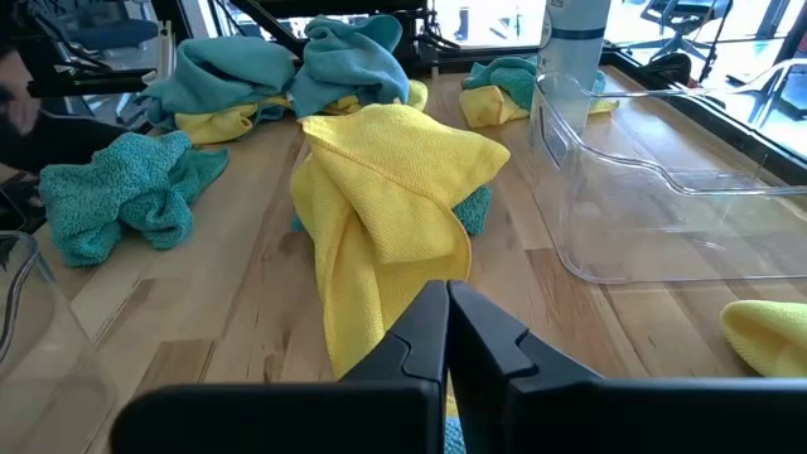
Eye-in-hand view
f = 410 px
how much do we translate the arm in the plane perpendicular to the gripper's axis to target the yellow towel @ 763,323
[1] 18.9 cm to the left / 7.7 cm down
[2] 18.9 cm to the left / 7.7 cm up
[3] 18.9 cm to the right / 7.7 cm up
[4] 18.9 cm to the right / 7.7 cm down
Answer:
4
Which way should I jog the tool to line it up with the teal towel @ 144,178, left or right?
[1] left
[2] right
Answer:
1
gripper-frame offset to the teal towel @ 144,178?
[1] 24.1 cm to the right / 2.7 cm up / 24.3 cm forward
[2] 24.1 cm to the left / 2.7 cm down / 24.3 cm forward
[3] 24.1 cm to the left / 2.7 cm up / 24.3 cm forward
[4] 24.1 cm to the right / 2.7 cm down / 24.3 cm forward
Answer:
2
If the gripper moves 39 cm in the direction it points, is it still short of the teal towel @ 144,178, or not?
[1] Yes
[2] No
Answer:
2
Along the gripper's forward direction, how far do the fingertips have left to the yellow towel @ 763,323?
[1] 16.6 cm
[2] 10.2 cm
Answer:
2
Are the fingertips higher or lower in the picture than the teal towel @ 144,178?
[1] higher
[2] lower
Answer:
2
